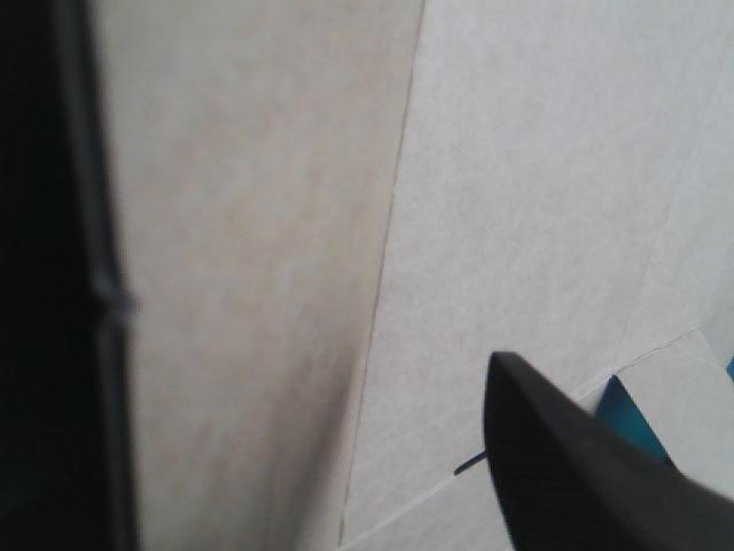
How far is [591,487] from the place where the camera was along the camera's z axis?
71 millimetres

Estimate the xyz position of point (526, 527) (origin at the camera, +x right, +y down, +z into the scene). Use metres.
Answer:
(0.027, 0.047, 0.096)

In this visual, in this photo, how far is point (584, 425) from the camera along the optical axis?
0.286 feet

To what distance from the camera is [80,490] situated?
0.232ft

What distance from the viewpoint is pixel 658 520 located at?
6.3 centimetres

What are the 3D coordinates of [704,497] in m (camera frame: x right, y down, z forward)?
(0.041, 0.030, 0.068)

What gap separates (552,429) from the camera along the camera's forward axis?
0.281 feet

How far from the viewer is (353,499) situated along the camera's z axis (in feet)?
0.559

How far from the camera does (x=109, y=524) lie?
0.206 feet

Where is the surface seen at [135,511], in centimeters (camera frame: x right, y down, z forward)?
(-2.6, 3.1, 6.7)

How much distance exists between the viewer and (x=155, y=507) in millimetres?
71

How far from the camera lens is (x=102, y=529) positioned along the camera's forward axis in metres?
0.062
